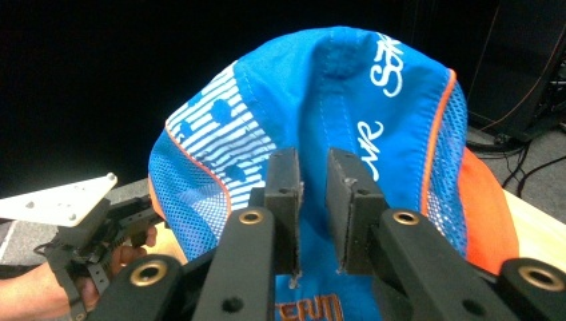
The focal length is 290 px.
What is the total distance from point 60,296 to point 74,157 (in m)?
1.027

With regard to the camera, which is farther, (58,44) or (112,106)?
(112,106)

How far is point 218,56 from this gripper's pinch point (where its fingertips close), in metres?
1.076

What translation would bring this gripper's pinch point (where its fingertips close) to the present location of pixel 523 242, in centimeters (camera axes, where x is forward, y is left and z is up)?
(25.0, -29.5, -9.7)

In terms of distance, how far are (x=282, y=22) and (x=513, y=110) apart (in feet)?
3.477

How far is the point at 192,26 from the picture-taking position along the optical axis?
98.7cm

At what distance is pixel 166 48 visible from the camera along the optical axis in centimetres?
100.0

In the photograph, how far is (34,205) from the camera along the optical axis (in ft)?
0.784

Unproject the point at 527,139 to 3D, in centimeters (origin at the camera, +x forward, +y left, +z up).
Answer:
(132.4, -112.9, 9.4)

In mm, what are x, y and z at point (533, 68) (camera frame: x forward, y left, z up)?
(1106, -963, 350)

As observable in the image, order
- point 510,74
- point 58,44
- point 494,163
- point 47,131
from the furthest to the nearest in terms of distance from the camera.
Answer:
point 494,163, point 510,74, point 47,131, point 58,44

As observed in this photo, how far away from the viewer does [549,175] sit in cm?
126.7

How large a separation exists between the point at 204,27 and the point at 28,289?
0.931 meters

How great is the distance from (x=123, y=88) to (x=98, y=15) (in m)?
0.240

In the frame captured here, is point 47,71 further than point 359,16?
No

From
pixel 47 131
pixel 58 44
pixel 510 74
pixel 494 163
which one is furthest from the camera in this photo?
pixel 494 163

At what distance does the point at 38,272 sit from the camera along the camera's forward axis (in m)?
0.283

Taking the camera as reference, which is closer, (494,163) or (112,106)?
(112,106)

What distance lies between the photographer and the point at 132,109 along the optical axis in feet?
3.541

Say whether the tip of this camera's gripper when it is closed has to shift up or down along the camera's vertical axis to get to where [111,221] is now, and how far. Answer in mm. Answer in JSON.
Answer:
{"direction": "down", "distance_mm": 57}

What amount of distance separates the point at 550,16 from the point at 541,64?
0.173m

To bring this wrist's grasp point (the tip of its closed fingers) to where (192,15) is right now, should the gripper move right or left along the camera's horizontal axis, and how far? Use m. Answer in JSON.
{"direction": "left", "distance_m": 0.309}

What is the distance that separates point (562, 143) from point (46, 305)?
1.989 meters

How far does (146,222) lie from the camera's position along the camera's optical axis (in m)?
0.324

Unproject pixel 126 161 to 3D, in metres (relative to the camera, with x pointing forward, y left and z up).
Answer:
(1.203, 0.650, -0.004)

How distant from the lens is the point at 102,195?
10.50 inches

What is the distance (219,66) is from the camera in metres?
1.106
